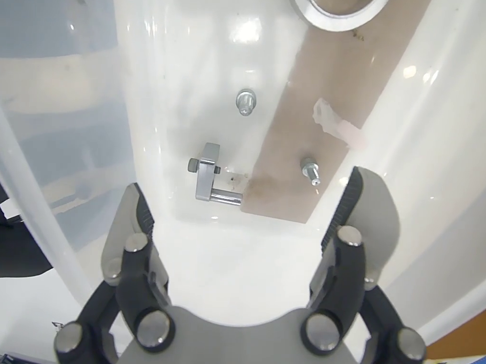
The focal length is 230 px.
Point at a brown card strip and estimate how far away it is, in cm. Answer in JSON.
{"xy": [334, 67], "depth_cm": 13.4}
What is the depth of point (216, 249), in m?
0.24
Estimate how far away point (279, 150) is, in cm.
16.7
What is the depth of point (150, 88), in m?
0.14
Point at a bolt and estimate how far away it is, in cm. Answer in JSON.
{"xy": [309, 167], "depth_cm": 17.1}
